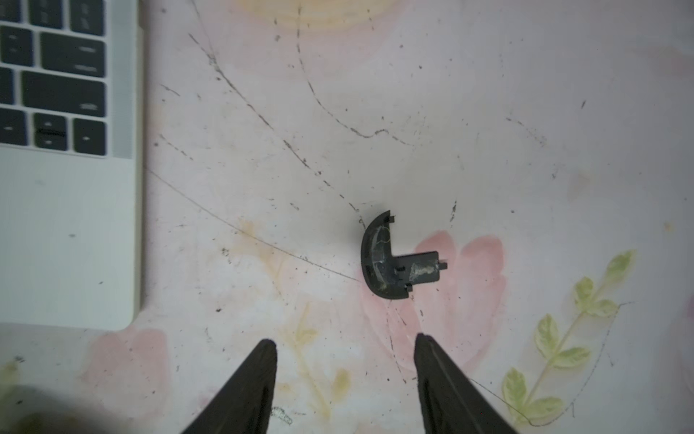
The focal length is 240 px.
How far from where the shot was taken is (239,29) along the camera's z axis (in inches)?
5.34

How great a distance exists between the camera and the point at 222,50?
136mm

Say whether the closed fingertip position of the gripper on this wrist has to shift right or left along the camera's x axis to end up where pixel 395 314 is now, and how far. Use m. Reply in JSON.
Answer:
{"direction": "right", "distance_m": 0.035}

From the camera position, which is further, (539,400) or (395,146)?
(539,400)

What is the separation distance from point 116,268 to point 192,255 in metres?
0.04

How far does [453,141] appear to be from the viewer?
154 mm

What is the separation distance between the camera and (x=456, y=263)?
0.541ft

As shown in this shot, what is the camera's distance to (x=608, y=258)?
0.17 meters

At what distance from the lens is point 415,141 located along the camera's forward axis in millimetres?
152

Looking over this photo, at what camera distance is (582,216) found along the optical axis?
0.549 feet

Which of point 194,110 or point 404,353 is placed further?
point 404,353

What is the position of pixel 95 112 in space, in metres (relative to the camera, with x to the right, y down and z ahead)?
(-0.131, -0.049, 0.128)

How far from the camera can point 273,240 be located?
153mm

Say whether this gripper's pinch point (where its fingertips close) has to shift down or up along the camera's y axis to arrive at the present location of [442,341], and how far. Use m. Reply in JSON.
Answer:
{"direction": "down", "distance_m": 0.035}

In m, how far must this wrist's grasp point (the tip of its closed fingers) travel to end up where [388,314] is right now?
0.08

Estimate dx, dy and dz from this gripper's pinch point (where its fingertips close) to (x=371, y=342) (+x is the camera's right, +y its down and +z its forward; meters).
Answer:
(0.019, 0.034, 0.073)

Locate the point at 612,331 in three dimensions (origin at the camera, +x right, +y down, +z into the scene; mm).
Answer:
(202, 83, 182)

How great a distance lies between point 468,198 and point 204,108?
17.0 centimetres

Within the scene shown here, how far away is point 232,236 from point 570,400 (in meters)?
0.28

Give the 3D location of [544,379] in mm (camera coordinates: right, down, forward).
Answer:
(151, 118, 183)

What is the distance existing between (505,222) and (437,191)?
0.05 m

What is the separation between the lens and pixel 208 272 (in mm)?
153

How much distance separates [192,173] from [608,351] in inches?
12.48

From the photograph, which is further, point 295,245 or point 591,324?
point 591,324

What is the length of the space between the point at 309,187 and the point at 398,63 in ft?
0.29
